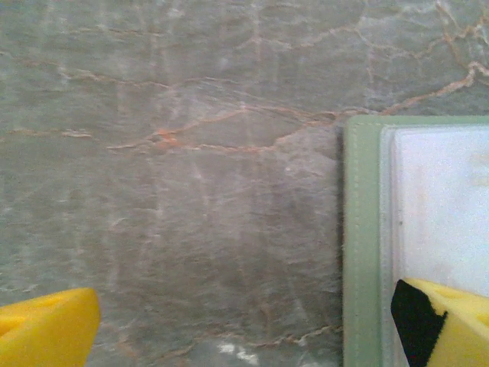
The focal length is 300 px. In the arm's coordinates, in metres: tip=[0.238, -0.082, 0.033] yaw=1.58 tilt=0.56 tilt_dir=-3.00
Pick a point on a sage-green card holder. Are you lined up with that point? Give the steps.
Sage-green card holder: at (416, 170)
Spot straight below the gripper: (251, 278)
Offset right in the picture: about 0.062 m
Offset up in the picture: about 0.040 m
Picture right, in the arm's axes = (cos(yaw), sin(yaw)) = (cos(1.58), sin(1.58)) = (-0.009, 1.000)
Picture up, in the arm's axes = (-sin(yaw), cos(yaw)) = (-1.000, -0.009)
Move = offset right * picture right + offset up * picture up = 0.062 * (-0.009, 1.000) + 0.040 * (-1.000, -0.009) = (-0.041, 0.062) m
Target = tip + move = (0.238, -0.082) + (-0.041, 0.062) = (0.197, -0.020) m
Distance to move = sqrt((-0.041)^2 + 0.062^2) = 0.074 m
Lined up (within 0.02 m)? 0.074 >= 0.02, so no
